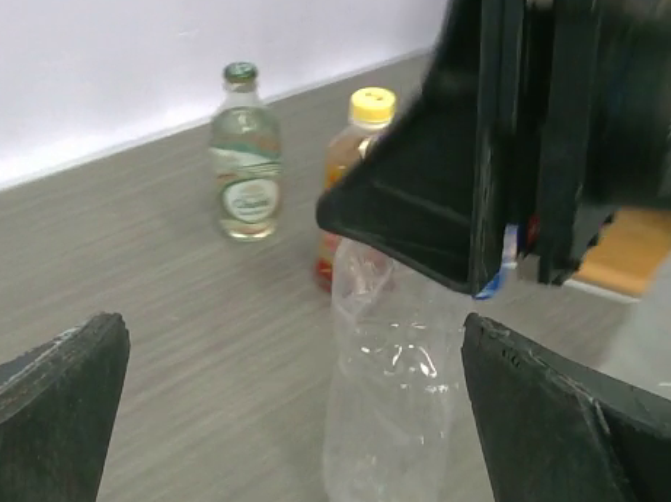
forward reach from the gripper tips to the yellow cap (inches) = 10.0
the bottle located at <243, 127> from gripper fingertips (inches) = 14.2
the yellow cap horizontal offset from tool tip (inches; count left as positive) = -2.0
